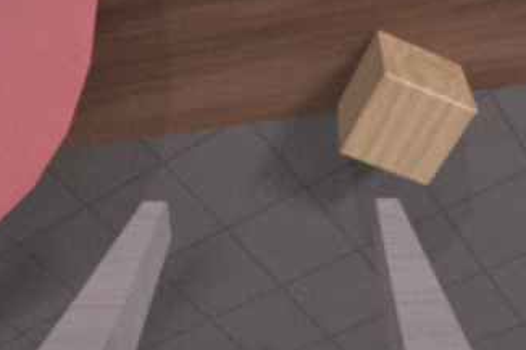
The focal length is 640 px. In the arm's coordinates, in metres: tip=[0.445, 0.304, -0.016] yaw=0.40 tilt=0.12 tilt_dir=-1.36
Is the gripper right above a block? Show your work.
Block: pixel (404, 108)
Where the gripper would land: (283, 105)
Gap right in the image ≈ 0.032 m
Gap up in the image ≈ 0.015 m
Image right, in the arm's axes = (cos(yaw), sin(yaw)) = (cos(0.40), sin(0.40)) = (0.921, 0.389)
Image up, in the arm's axes = (-sin(yaw), cos(yaw)) = (-0.389, 0.921)
Move = gap right · image right + gap up · image up = 0.032 · (0.921, 0.389) + 0.015 · (-0.389, 0.921) = (0.024, 0.026) m
Target = tip + move = (0.445, 0.304) + (0.024, 0.026) = (0.469, 0.330) m
Distance to move = √(0.024² + 0.026²) = 0.035 m
Lined up (within 0.02 m)? 0.035 ≥ 0.02, so no
